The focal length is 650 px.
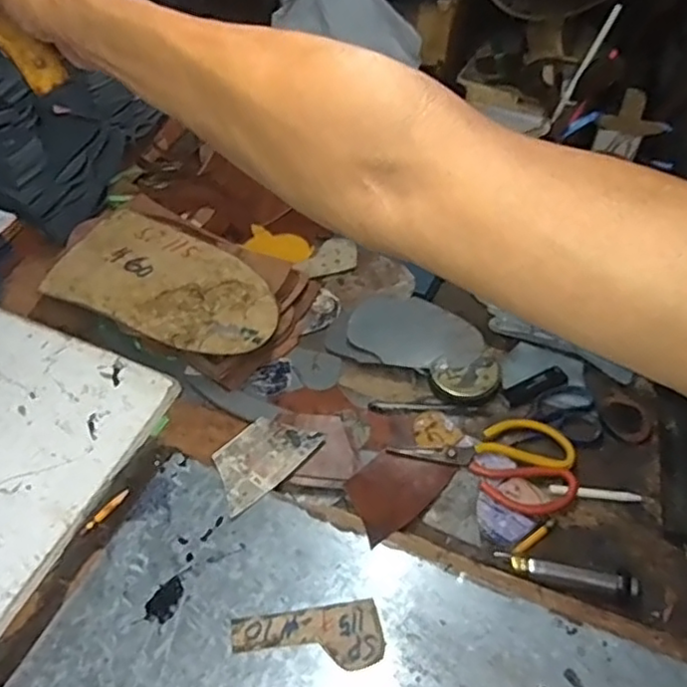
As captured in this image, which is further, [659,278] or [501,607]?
[501,607]

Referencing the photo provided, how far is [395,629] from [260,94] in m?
0.433

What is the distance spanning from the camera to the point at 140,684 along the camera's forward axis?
0.526m

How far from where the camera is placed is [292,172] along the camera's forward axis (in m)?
0.326

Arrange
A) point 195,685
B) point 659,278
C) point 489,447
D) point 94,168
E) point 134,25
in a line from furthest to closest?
point 94,168
point 489,447
point 195,685
point 134,25
point 659,278

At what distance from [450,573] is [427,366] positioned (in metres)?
0.232

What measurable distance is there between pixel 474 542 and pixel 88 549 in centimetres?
36.1

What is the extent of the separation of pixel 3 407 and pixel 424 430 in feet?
1.445

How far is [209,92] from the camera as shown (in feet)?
1.122

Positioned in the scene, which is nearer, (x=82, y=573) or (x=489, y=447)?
(x=82, y=573)

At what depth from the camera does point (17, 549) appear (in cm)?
58.3

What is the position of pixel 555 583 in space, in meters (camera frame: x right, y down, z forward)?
(0.186, 0.212, 0.570)

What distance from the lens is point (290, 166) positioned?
0.323m

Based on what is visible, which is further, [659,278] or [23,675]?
[23,675]

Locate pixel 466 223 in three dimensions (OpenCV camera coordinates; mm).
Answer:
(49, -48, 260)

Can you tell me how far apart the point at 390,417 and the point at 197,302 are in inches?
9.96

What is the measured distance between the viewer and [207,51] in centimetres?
33.8

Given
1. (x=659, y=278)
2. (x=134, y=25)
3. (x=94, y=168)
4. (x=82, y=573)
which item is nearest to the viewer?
(x=659, y=278)

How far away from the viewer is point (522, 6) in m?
1.009

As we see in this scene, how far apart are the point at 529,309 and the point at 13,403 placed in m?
0.598

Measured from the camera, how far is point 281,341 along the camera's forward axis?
76.5cm

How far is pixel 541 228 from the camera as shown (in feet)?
0.792

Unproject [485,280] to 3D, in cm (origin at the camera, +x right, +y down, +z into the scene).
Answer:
(5.8, -2.6, 26.6)
